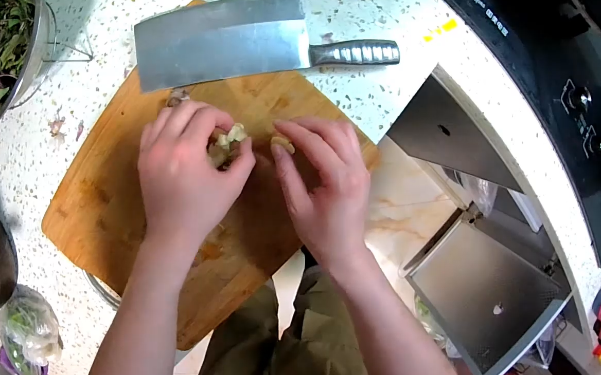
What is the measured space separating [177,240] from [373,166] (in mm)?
233

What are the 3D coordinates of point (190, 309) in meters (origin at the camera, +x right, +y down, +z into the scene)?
(-0.148, 0.170, 0.395)

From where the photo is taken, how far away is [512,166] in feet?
1.411

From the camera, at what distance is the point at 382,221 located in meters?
1.251

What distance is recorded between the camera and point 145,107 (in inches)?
12.90

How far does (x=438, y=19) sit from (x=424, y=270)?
3.487 feet

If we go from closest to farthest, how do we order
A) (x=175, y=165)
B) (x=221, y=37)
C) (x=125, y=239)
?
(x=175, y=165)
(x=221, y=37)
(x=125, y=239)

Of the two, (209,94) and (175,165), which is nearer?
(175,165)

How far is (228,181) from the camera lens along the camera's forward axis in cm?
28.7

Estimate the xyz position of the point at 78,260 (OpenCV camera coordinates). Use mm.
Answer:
(-310, 104, 360)

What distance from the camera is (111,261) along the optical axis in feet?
1.200

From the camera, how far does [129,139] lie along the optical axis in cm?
33.5

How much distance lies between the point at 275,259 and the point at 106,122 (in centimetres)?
27.0

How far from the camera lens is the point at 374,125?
1.234 ft

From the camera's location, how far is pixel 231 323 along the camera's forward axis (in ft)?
2.217

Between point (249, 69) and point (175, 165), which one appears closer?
point (175, 165)

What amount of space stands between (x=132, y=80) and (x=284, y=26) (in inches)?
7.46

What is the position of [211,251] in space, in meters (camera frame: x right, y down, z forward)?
(-0.110, 0.080, 0.378)

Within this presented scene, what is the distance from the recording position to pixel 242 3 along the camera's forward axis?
0.315 m

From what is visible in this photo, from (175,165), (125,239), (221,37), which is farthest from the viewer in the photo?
(125,239)

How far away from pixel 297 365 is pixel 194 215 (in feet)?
1.340

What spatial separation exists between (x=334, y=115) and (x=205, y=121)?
148 millimetres

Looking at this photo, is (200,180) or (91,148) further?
(91,148)
